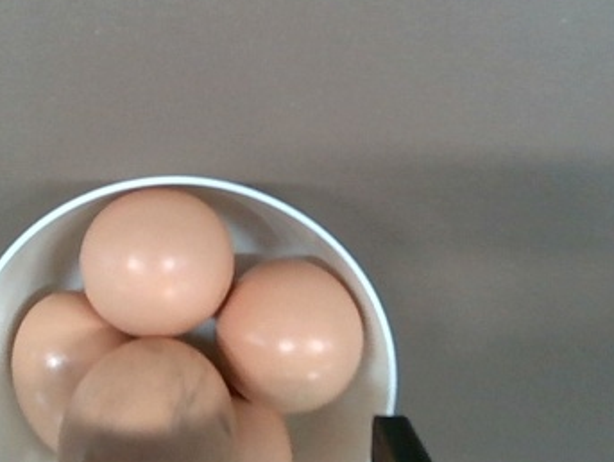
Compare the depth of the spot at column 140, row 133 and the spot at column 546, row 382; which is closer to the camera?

The spot at column 140, row 133

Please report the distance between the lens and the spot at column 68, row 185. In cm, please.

21.5 cm

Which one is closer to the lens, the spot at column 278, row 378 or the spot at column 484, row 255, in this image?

The spot at column 278, row 378

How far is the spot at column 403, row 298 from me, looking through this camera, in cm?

23.9 cm

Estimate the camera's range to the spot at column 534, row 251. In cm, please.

23.9 cm

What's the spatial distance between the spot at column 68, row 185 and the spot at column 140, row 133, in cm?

2.9 cm

